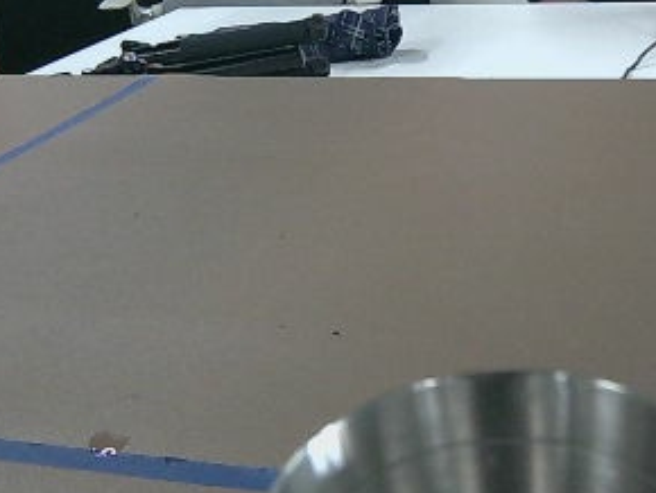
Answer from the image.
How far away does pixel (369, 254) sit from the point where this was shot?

17.4 inches

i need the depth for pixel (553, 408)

5.1 inches

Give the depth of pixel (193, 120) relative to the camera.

25.2 inches

